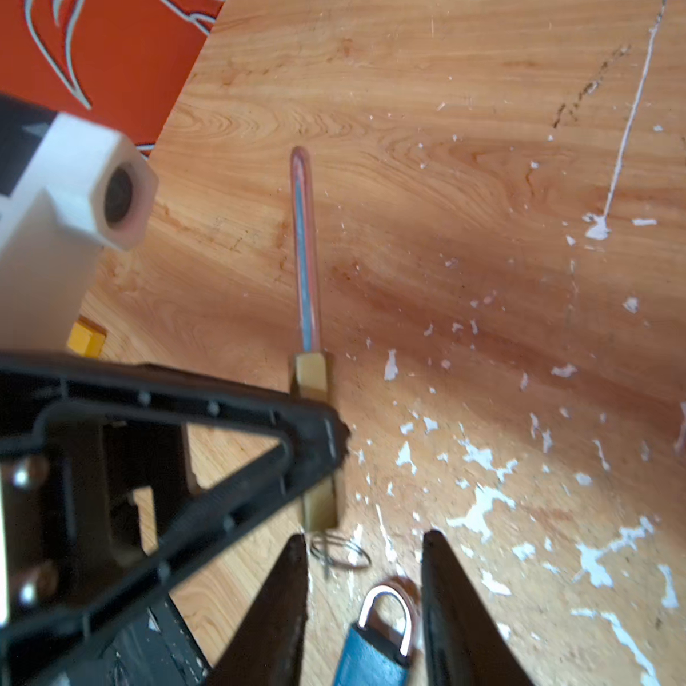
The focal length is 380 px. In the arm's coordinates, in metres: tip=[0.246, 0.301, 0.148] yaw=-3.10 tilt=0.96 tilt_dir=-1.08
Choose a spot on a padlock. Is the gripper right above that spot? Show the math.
Padlock: pixel (373, 658)
Where the gripper would land: (495, 514)
Offset right in the image ~ -0.067 m
Offset up in the image ~ -0.065 m
Image right, in the arm's axes = (cos(yaw), sin(yaw)) = (cos(-3.10), sin(-3.10)) = (-0.999, -0.042)
Image up, in the arm's axes = (-sin(yaw), cos(yaw)) = (0.042, -0.999)
Move = offset right * image right + offset up * image up = -0.067 * (-0.999, -0.042) + (-0.065) * (0.042, -0.999) = (0.064, 0.068) m
Goal = tip + move = (0.246, 0.301) + (0.064, 0.068) = (0.310, 0.369) m
Length of the move = sqrt(0.064**2 + 0.068**2) = 0.093 m
Lined up (within 0.02 m)? 0.093 >= 0.02, so no
